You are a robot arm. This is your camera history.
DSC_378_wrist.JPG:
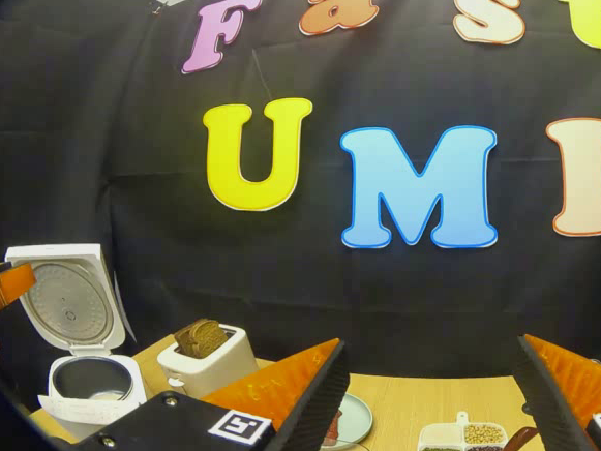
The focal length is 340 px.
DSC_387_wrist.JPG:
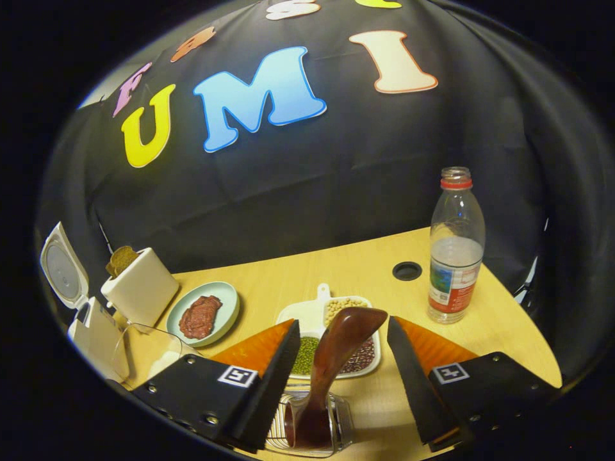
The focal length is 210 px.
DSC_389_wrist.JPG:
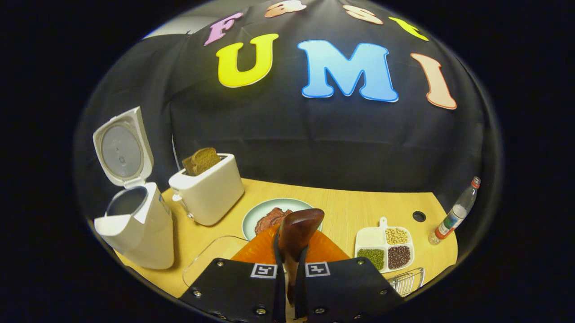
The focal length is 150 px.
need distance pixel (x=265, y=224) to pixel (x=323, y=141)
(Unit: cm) 34.7 cm.
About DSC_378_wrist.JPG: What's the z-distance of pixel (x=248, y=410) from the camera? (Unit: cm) 9.1 cm.
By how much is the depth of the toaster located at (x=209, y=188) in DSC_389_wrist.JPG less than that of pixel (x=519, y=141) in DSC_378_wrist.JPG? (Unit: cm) 24.9 cm.
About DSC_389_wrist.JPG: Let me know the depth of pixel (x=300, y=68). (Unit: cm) 39.1 cm.
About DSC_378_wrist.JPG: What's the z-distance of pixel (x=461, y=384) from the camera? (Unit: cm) 58.2 cm.
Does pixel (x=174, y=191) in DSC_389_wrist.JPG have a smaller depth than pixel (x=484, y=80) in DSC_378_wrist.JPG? Yes.
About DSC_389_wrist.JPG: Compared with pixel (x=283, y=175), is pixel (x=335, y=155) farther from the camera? No.
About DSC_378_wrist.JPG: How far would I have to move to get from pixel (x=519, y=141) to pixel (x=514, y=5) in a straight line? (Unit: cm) 45.7 cm.
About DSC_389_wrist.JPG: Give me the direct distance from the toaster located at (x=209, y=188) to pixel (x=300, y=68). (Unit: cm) 51.4 cm.
